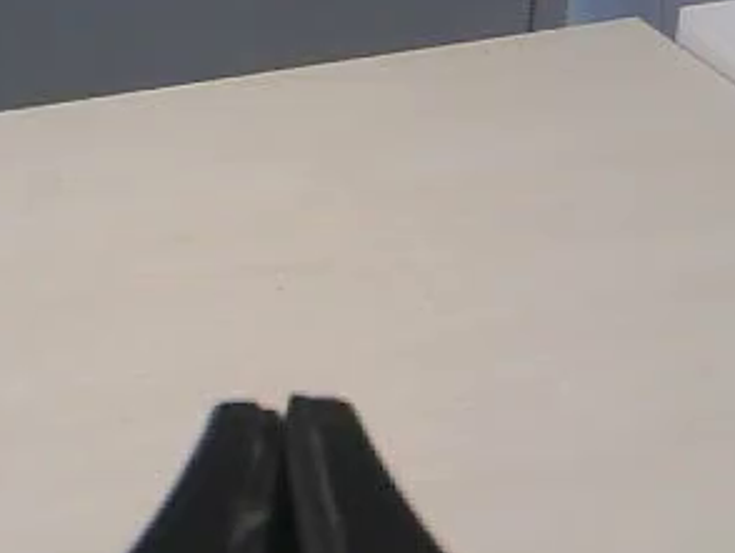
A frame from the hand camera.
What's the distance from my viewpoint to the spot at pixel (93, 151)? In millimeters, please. 620mm
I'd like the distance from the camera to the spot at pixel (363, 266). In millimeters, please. 521mm
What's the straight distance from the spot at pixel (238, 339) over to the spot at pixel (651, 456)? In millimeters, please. 158mm
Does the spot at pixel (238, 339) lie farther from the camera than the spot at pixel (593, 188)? No
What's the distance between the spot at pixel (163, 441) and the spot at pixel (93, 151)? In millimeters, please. 233mm
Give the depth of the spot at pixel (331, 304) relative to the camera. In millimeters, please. 499mm
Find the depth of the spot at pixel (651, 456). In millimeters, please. 425mm
